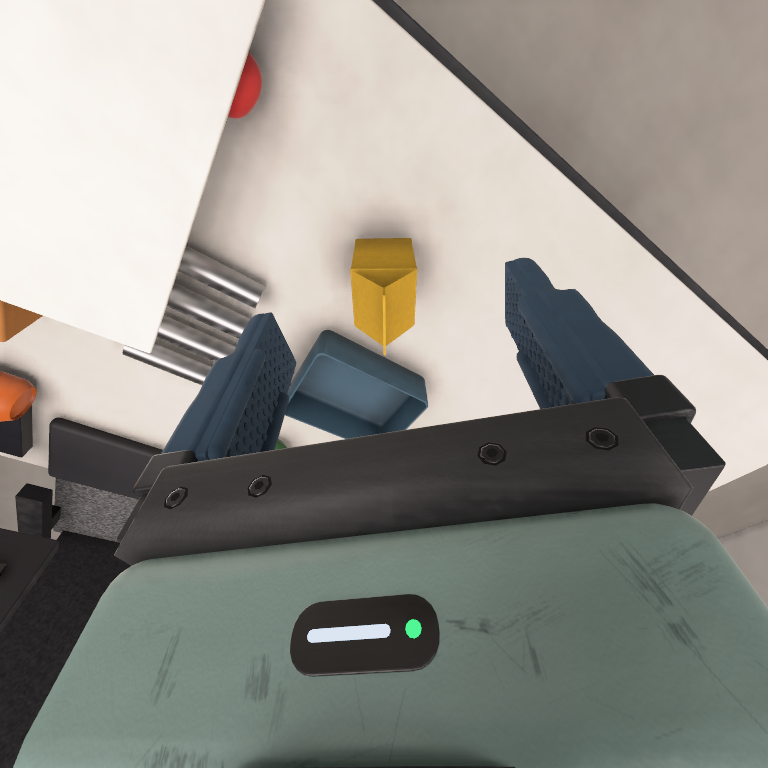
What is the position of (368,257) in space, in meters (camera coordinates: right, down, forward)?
(-0.015, -0.119, 0.334)

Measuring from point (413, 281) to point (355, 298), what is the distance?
55 millimetres

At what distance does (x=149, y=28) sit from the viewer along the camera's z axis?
23.3 cm

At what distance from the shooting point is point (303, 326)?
444 mm

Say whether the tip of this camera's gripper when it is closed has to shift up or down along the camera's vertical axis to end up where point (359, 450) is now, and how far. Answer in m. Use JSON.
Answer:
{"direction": "down", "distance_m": 0.041}

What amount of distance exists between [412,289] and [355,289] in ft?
0.170

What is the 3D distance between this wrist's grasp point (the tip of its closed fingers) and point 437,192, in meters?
0.257

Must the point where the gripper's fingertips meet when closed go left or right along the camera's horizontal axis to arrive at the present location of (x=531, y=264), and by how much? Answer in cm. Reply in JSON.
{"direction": "right", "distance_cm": 5.0}

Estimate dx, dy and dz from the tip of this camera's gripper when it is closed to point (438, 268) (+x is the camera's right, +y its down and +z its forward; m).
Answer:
(0.058, -0.101, 0.245)

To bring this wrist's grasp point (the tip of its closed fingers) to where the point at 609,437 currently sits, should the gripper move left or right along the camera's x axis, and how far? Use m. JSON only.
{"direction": "right", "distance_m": 0.034}

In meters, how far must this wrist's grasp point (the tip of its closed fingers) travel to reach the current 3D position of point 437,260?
0.269

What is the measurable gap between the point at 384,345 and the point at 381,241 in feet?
0.423

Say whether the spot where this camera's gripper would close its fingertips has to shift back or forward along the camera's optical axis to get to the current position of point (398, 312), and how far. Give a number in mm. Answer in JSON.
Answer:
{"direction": "forward", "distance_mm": 168}

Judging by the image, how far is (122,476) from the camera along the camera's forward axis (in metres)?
0.616

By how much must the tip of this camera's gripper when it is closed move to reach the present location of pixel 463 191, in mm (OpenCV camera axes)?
(75, -160, 195)

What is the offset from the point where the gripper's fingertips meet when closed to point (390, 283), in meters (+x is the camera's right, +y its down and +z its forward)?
(0.003, -0.059, 0.158)

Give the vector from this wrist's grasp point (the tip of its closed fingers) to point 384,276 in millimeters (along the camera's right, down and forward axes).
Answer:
(-2, -66, 160)

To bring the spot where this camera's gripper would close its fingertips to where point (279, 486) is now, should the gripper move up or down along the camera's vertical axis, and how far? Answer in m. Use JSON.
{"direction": "down", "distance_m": 0.048}

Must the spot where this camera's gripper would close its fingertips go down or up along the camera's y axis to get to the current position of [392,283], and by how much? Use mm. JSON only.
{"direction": "up", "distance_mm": 55}

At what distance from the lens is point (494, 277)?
40.3 centimetres
